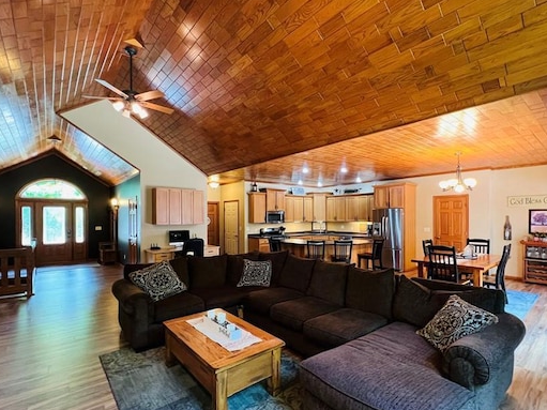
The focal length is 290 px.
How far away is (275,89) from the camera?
409cm

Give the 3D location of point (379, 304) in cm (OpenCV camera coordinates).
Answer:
(113, 106, 299)

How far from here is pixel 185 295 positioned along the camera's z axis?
388cm

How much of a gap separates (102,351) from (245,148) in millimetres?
4042

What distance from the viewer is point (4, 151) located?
732 cm

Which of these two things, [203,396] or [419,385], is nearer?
[419,385]

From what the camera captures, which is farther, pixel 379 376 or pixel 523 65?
pixel 523 65

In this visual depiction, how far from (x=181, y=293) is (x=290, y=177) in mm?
5069

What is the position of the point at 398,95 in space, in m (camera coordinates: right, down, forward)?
(1.47, -1.26, 3.39)

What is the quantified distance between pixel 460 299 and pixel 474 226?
17.9ft

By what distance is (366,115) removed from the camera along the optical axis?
3.90 m

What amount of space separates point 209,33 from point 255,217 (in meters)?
5.84

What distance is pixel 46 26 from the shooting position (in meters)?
3.00

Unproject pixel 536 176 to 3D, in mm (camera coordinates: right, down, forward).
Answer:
(5718, -620, 6016)

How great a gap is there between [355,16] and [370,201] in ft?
22.9

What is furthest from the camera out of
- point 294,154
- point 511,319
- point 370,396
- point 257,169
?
point 257,169

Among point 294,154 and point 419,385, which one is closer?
point 419,385

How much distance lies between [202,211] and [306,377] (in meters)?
6.39

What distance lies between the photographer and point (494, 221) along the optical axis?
6.56m

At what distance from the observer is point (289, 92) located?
4.05 meters

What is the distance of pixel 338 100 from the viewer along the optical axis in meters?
3.82

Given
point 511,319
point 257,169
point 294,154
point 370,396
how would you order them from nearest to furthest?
point 370,396 < point 511,319 < point 294,154 < point 257,169

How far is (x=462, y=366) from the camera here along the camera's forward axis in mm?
1688
